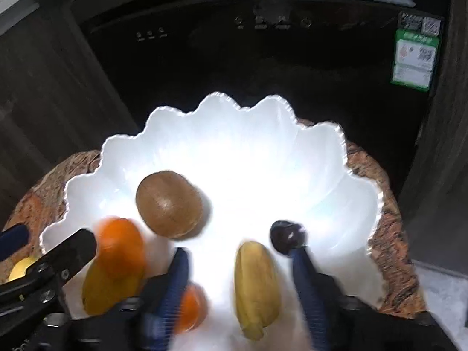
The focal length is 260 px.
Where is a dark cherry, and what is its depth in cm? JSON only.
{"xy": [286, 236], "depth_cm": 19.0}
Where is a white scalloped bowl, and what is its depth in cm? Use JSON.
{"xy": [263, 168], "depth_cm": 24.0}
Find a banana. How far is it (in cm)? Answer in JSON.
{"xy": [256, 282], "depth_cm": 17.2}
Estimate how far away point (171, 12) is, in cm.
29.7
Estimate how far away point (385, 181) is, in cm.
23.8
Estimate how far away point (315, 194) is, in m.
0.202
